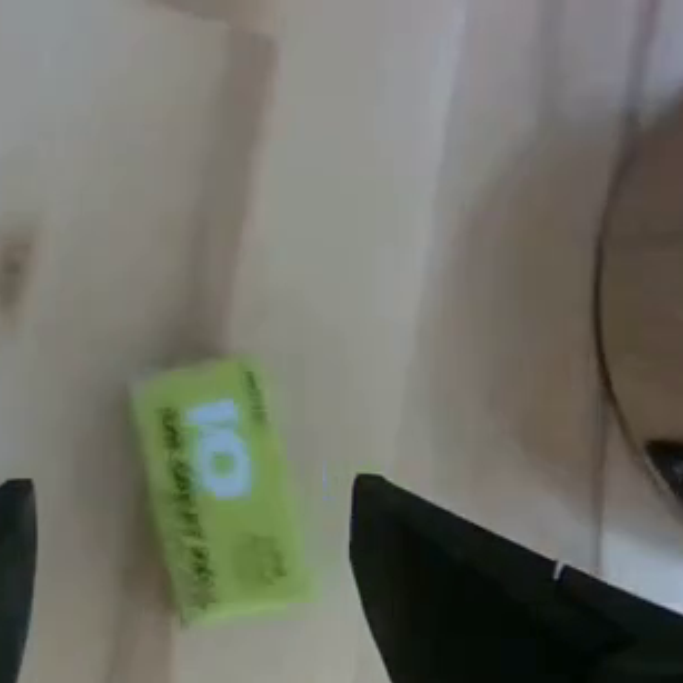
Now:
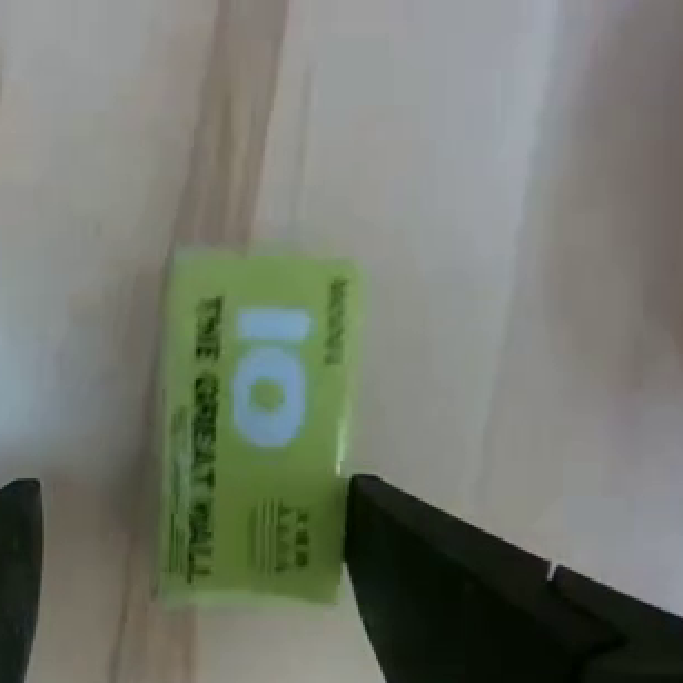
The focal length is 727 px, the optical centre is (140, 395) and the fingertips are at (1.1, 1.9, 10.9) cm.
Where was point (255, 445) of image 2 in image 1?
[224, 498]
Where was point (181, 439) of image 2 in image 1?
[170, 510]
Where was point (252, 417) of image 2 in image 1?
[216, 479]
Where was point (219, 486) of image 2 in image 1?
[205, 533]
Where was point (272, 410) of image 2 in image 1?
[229, 473]
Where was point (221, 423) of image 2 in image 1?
[195, 487]
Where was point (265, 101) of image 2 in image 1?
[233, 256]
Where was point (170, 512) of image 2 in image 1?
[175, 561]
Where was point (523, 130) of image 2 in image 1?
[413, 284]
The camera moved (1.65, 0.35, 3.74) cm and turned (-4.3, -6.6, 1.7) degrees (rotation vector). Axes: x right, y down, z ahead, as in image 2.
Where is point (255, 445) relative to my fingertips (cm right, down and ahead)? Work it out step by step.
Same point in image 1: (224, 498)
Lens distortion: small
With the camera's turn undone = (224, 498) rotated by (4.3, 6.6, -1.7) degrees = (312, 440)
Disparity in x = 312 − 255 = 57 px
Pixels from centre = 312 − 140 = 172 px
Depth = (focal length × move right − pixels from centre × move ahead) / disparity = (727 × 1.65 − 172 × 3.74) / 57 = (1199.55 − 643.28) / 57 = 556.27 / 57 = 9.8 cm
Right of the camera = (x − centre x) × depth / focal length = (255 − 140) × 9.8 / 727 = 1.6 cm
Down from the camera = (y − centre y) × depth / focal length = (445 − 395) × 9.8 / 727 = 0.7 cm
From the fingertips = (right, down, depth) − fingertips = (1.6, 0.7, 9.8) − (1.1, 1.9, 10.9) = (0.5, -1.2, -1.1) cm
Would the fingertips close on that exact spot? maybe
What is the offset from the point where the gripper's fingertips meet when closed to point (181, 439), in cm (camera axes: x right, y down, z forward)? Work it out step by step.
Same point in image 1: (170, 510)
Lens distortion: small
With the camera's turn undone = (170, 510) rotated by (4.3, 6.6, -1.7) degrees = (257, 453)
Disparity in x = 257 − 181 = 76 px
Pixels from centre = 257 − 140 = 117 px
Depth = (focal length × move right − pixels from centre × move ahead) / disparity = (727 × 1.65 − 117 × 3.74) / 76 = (1199.55 − 437.58) / 76 = 761.97 / 76 = 10.0 cm
Right of the camera = (x − centre x) × depth / focal length = (181 − 140) × 10.0 / 727 = 0.6 cm
Down from the camera = (y − centre y) × depth / focal length = (439 − 395) × 10.0 / 727 = 0.6 cm
From the fingertips = (right, down, depth) − fingertips = (0.6, 0.6, 10.0) − (1.1, 1.9, 10.9) = (-0.5, -1.3, -0.9) cm
Would the fingertips close on that exact spot? maybe
